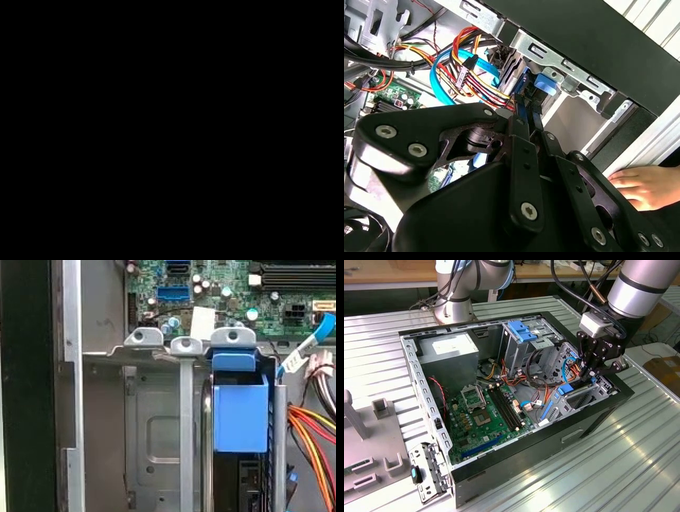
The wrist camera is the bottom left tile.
Input: Is pixel (172, 410) set back farther from the camera than the disk at (240, 468)?
Output: yes
Input: Give me the range from the camera to pixel (69, 358). Measure in cm.
Output: 15.9
Input: How far does the camera sit from pixel (217, 437)? Measure in cm.
Output: 16.1
Input: Of the two, pixel (44, 401) and pixel (87, 395), which is closest to the camera?
Output: pixel (44, 401)
Input: Report the depth value at pixel (123, 510). Measure in cm.
Output: 30.1
